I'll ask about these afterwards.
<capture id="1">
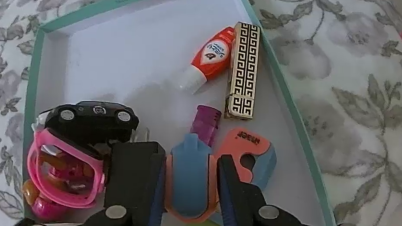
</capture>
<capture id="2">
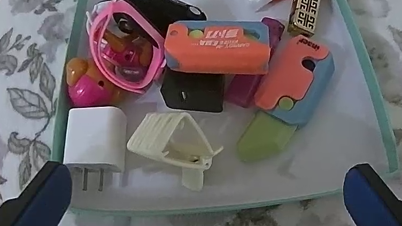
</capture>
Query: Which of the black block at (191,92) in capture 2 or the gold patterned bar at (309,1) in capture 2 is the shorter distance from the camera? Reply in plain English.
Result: The black block is closer.
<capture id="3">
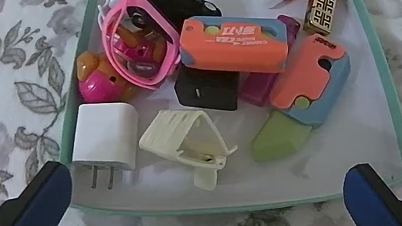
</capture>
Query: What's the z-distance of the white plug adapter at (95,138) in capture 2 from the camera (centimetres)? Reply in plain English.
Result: It's about 21.4 cm away.
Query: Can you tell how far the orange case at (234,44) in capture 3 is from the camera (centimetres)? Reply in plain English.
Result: The depth is 20.7 cm.
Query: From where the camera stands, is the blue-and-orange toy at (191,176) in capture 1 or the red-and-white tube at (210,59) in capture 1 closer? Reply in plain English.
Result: Pretty sure it's the blue-and-orange toy.
